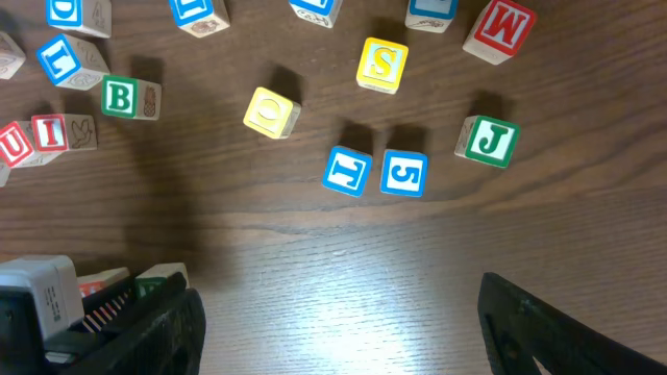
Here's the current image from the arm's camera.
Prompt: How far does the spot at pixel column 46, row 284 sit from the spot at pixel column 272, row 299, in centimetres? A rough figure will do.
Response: 16

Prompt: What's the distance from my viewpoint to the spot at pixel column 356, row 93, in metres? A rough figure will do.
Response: 0.26

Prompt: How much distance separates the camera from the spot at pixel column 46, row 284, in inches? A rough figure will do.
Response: 7

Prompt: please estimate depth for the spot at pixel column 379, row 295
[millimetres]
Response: 288

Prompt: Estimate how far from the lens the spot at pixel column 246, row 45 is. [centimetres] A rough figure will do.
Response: 27

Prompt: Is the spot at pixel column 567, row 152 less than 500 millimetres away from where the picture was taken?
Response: Yes.

